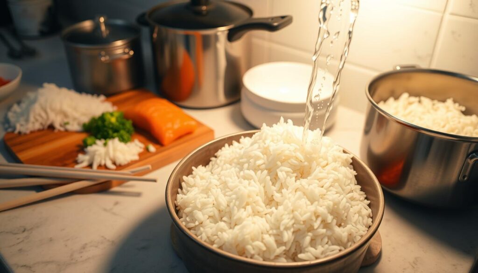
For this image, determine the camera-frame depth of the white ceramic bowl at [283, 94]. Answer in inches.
About 38.0 inches
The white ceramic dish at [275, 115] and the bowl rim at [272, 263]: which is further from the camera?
The white ceramic dish
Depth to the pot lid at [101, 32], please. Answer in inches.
About 39.8 inches
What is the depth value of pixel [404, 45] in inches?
About 34.6 inches
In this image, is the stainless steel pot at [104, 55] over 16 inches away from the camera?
Yes
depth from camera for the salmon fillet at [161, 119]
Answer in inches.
About 34.9 inches
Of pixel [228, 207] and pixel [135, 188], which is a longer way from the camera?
Pixel [135, 188]
